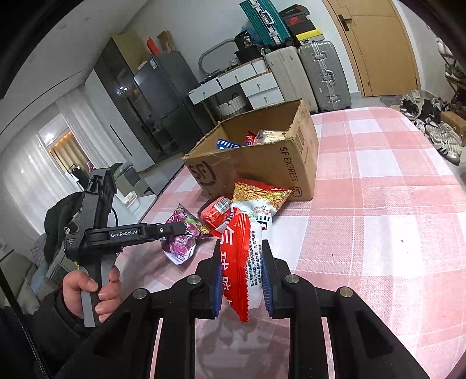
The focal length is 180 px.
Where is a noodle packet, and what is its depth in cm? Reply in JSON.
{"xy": [258, 199], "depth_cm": 21.3}
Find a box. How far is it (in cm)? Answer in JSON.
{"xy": [287, 163], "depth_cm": 20.1}
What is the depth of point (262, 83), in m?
1.43
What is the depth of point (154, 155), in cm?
274.7
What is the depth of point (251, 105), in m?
1.80
